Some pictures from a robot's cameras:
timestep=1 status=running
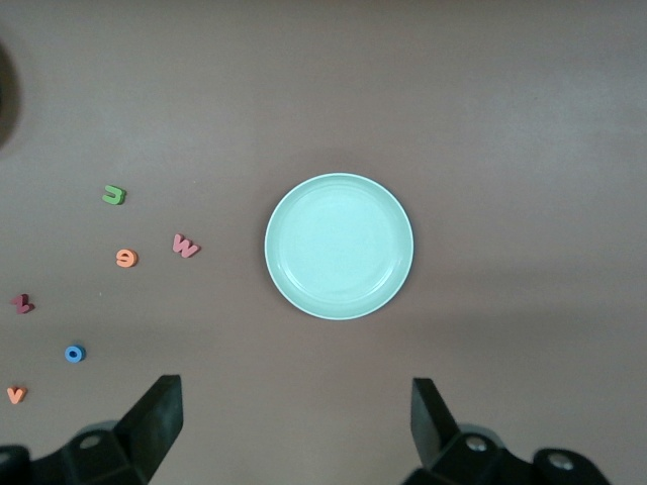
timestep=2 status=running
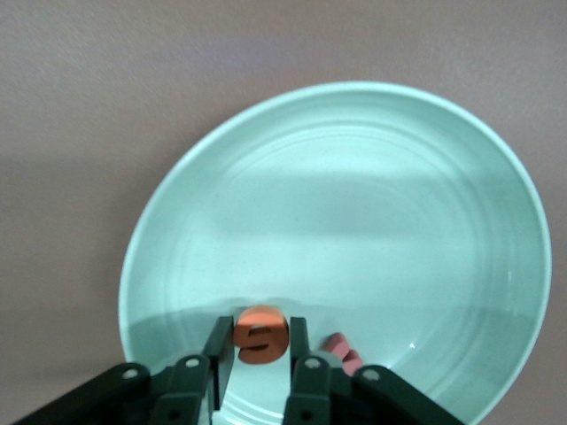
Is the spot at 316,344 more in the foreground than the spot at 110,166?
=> No.
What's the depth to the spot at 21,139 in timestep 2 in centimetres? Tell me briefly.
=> Around 14.5 cm.
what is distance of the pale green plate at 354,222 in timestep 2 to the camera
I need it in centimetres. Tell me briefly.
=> Estimated at 17.0 cm.
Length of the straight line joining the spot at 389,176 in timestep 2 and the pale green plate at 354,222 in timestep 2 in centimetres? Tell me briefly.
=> My estimate is 2.8 cm.
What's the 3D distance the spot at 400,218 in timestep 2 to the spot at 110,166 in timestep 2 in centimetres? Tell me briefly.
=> I get 14.0 cm.
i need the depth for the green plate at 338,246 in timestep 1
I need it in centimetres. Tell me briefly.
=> I'd say 54.4 cm.
